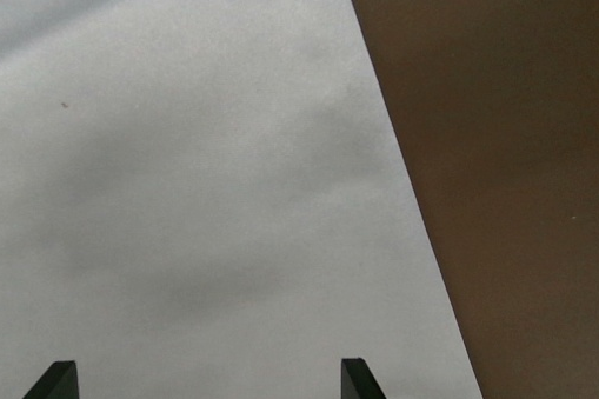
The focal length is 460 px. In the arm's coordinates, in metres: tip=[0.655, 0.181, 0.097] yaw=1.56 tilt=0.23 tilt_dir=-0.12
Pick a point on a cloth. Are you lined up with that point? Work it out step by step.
Cloth: pixel (134, 171)
Going straight down, the gripper lands at: (223, 247)
Error right in the picture ≈ -0.045 m
Error up in the picture ≈ 0.045 m
Picture right, in the arm's axes = (cos(yaw), sin(yaw)) = (cos(1.56), sin(1.56)) = (0.011, 1.000)
Picture up, in the arm's axes = (-sin(yaw), cos(yaw)) = (-1.000, 0.011)
Move = error right · picture right + error up · picture up = -0.045 · (0.011, 1.000) + 0.045 · (-1.000, 0.011) = (-0.045, -0.045) m
Goal = tip + move = (0.655, 0.181) + (-0.045, -0.045) = (0.610, 0.136) m
Distance to move = √((-0.045)² + (-0.045)²) = 0.064 m
Lined up (within 0.02 m)? 0.064 ≥ 0.02, so no
